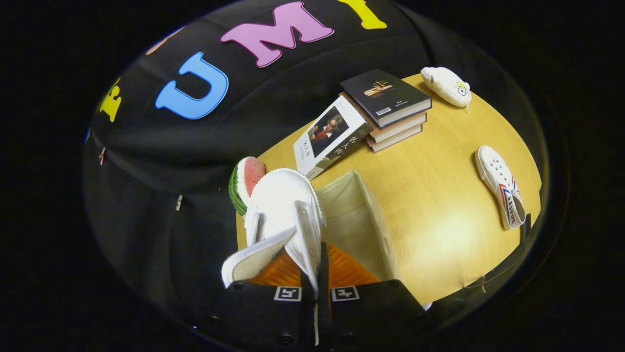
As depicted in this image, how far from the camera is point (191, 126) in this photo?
51.2cm

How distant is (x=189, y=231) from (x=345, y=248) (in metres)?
0.852

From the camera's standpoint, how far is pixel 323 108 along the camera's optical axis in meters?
0.665

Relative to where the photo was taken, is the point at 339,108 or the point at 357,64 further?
the point at 357,64

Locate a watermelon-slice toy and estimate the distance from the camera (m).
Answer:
(245, 183), 0.470 m

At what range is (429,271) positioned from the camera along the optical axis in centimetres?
23.1

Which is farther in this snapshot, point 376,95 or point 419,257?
point 376,95

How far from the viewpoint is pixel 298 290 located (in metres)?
0.063

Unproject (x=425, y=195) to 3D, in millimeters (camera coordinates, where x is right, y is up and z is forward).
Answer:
(255, -36, 310)

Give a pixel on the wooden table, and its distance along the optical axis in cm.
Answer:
(439,195), 28.9 cm

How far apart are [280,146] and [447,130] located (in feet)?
2.068

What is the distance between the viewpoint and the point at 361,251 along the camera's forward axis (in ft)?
1.084

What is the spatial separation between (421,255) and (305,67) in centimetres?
78.7

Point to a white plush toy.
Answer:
[447, 85]

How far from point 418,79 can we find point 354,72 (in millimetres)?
289

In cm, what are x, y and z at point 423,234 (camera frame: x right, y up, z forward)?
(23.8, -13.4, 28.0)

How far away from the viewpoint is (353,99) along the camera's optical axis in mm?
399

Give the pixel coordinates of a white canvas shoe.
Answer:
(283, 210)

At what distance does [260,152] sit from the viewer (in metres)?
0.756

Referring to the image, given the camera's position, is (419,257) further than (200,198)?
No

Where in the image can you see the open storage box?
(376,230)

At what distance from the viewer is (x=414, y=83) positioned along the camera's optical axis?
0.429m
